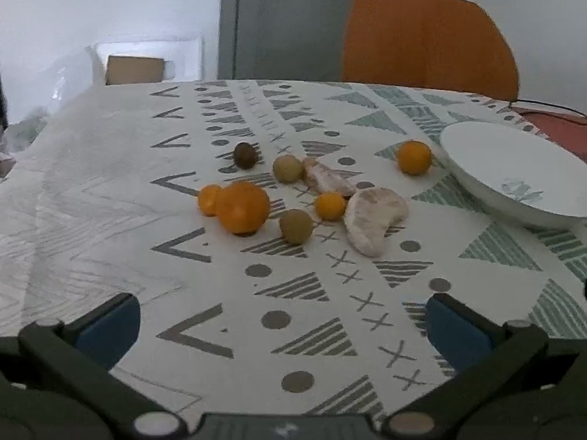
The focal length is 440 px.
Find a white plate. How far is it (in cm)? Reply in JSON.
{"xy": [525, 176], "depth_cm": 46.7}
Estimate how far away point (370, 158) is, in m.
0.47
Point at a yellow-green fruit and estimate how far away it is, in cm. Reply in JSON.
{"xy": [297, 223], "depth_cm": 33.7}
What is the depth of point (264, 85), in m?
0.65
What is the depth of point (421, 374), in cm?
23.9
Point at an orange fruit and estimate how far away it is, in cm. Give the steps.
Pixel: (242, 205)
Endpoints: (215, 208), (269, 208)
Size in the image = 269 - 215 = 54 px
Real size ≈ 4.2 cm
Distance = focal length × real size / size in the image = 440 × 4.2 / 54 = 34.2 cm
